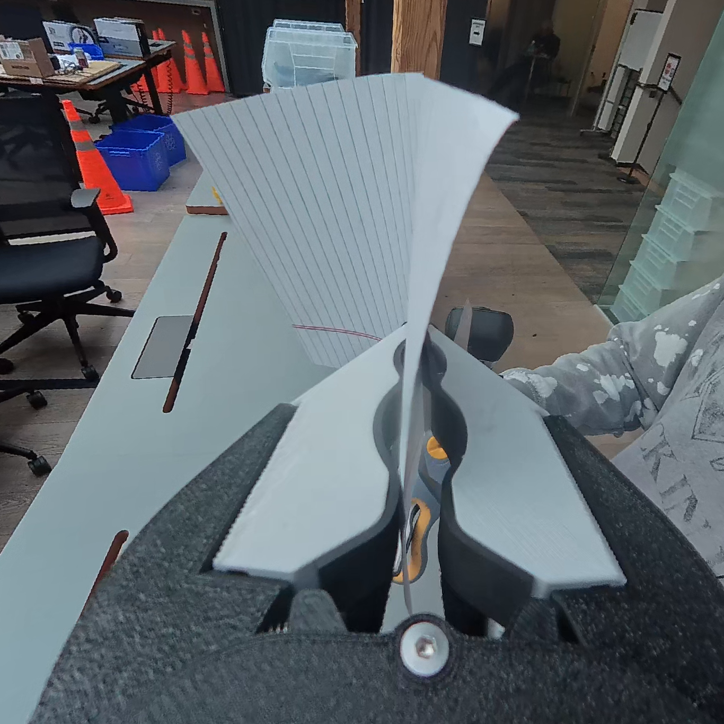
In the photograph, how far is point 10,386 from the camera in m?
2.09

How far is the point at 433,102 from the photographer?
108 millimetres

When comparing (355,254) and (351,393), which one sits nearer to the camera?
(351,393)

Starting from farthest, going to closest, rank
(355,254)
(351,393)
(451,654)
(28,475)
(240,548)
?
(28,475), (355,254), (351,393), (240,548), (451,654)

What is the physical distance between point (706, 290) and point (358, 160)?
41.3cm

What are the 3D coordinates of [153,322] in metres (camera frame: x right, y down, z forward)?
(-0.554, -0.104, 1.261)

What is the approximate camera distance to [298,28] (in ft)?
7.07

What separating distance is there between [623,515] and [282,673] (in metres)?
0.06

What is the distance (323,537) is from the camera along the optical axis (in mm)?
69

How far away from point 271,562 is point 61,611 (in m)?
0.81

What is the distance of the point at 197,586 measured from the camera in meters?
0.07

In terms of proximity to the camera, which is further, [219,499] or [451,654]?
[219,499]

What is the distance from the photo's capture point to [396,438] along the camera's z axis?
10.9 centimetres

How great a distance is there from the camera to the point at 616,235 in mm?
3490

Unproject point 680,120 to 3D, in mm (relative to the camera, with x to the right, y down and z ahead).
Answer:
(1581, -1190, 1943)

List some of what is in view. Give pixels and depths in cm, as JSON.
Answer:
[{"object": "grey table", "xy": [73, 480], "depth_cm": 84.6}]

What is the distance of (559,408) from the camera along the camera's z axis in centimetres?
42.5

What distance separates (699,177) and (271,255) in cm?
251.9
